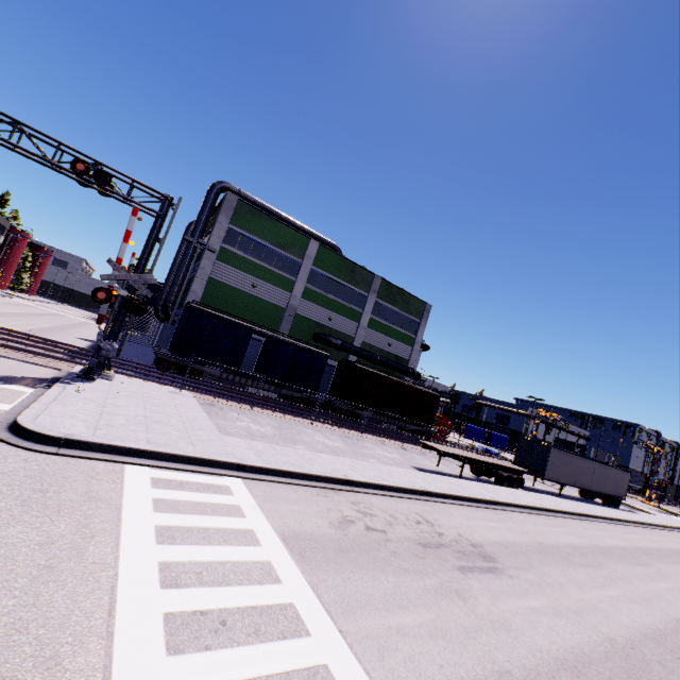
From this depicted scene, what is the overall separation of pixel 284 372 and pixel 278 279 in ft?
30.3

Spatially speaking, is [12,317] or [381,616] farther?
[12,317]

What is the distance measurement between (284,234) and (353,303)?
9.62 metres

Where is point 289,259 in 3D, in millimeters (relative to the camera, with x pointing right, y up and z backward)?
(-4611, 7329, -31062)

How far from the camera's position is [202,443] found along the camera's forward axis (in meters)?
10.6

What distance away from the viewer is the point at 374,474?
13.8m

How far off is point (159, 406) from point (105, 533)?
8937 mm

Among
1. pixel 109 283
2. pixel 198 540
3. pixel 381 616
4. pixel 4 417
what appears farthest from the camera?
pixel 109 283

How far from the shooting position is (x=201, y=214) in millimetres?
27641

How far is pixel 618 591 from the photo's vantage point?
10.3 meters

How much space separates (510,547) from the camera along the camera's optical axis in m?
11.0

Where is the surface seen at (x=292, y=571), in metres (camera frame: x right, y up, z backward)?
(-0.83, -4.06, -5.98)

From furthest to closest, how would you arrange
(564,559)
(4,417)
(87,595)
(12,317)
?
1. (12,317)
2. (564,559)
3. (4,417)
4. (87,595)

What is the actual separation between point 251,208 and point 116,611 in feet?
95.5

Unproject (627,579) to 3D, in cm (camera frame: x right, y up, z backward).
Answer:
(986, -822, -1166)

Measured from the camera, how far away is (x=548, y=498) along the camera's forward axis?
22734mm

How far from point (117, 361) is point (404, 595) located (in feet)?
68.6

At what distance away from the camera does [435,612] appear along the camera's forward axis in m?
6.12

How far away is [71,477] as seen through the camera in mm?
6695

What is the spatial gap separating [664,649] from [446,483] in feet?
30.6

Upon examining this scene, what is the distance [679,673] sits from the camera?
6.74m

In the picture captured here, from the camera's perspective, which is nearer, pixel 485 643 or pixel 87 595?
pixel 87 595

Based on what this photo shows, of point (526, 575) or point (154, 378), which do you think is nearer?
point (526, 575)
